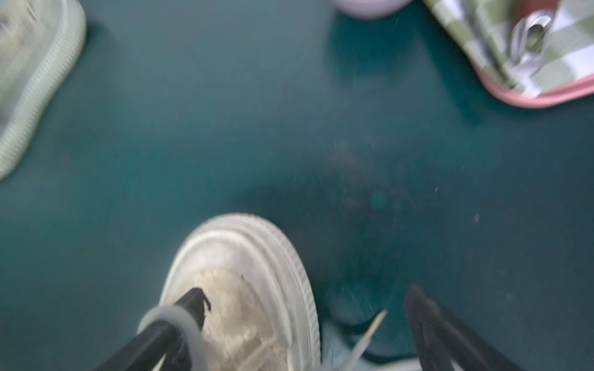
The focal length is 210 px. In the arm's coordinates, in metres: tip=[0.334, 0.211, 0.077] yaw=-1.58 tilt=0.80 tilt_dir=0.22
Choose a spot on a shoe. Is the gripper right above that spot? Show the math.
Shoe: pixel (238, 259)
Spot straight below the gripper: (326, 284)
Offset right in the picture ≈ -0.046 m
Offset up in the picture ≈ 0.017 m
Picture right, in the arm's axes = (cos(yaw), sin(yaw)) = (cos(-1.58), sin(-1.58)) = (-0.009, -1.000)
Picture up, in the arm's axes = (-sin(yaw), cos(yaw)) = (1.000, -0.009)
Move = offset right × picture right + offset up × picture up = -0.046 × (-0.009, -1.000) + 0.017 × (1.000, -0.009) = (0.017, 0.046) m
Goal = tip + move = (0.334, 0.211) + (0.017, 0.046) = (0.351, 0.257) m
Distance to move = √(0.017² + 0.046²) = 0.049 m
Lined up (within 0.02 m)? 0.049 ≥ 0.02, so no
